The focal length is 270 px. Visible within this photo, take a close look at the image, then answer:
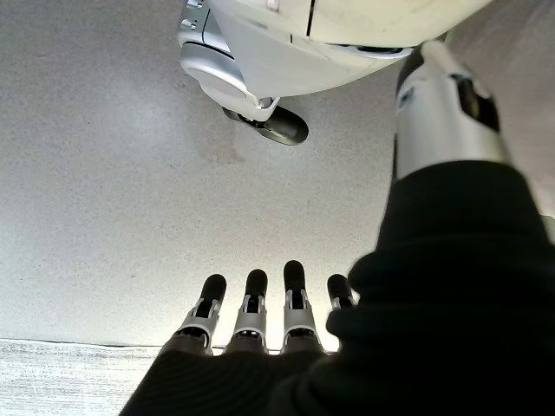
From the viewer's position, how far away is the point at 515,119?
1.212 feet

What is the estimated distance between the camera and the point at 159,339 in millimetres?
630

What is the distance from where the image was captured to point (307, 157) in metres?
0.51

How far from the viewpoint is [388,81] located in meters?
0.47

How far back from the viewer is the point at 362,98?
47.7cm

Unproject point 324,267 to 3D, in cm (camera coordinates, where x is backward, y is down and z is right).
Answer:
(-57.8, 11.9, 10.7)

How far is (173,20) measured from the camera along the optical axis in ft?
1.49

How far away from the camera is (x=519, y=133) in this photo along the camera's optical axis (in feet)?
1.21

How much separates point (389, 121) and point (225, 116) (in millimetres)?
300

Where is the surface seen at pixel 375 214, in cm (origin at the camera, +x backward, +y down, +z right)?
(-54.2, 0.4, 20.2)

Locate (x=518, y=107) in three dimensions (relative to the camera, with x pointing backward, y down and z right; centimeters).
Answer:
(-36.3, -14.3, 33.1)

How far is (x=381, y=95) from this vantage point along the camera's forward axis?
1.555 feet

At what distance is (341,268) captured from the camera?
22.79 inches
